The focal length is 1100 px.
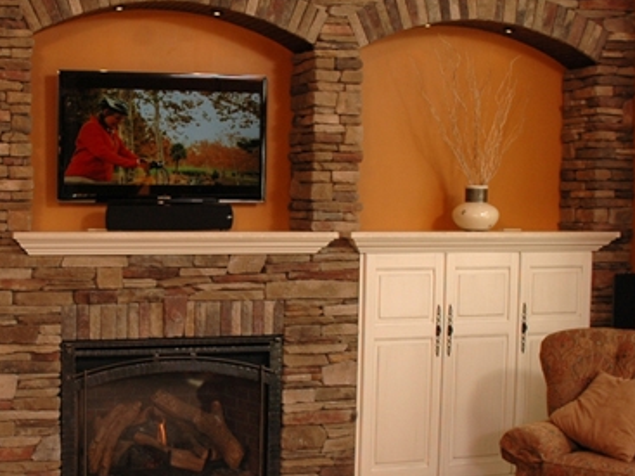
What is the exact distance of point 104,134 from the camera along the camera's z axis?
5.57 metres

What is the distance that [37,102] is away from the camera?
557 centimetres

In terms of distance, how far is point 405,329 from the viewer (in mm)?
6013

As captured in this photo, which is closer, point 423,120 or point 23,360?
point 23,360

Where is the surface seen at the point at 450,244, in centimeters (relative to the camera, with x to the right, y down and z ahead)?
(71, 4, 604)

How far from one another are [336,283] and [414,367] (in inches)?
26.0

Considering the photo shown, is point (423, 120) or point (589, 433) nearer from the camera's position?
point (589, 433)

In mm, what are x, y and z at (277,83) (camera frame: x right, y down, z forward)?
(-222, -844, 6079)

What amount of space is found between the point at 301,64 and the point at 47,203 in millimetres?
1542

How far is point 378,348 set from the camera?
5957 mm

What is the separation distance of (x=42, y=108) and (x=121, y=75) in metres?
0.45

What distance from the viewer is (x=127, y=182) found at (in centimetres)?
565

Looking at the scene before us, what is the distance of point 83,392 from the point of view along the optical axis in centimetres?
545

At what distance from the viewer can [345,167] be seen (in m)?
5.86

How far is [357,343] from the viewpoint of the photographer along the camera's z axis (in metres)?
5.92

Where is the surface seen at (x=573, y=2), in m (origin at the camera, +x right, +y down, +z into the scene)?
(1.43, -1.32, 6.39)

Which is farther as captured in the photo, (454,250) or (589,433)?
(454,250)

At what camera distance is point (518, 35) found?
21.3 ft

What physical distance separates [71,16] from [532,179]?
291 cm

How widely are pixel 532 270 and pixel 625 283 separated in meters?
0.52

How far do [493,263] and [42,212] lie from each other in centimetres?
247
